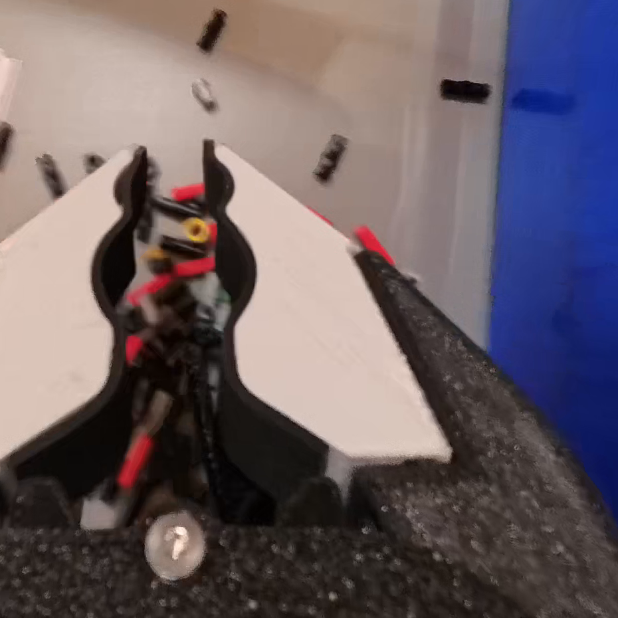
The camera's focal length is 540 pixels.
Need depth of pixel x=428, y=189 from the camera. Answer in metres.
0.194 m
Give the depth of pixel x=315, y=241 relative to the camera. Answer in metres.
0.100 m
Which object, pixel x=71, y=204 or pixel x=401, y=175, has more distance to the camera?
pixel x=401, y=175
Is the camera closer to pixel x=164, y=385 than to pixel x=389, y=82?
yes
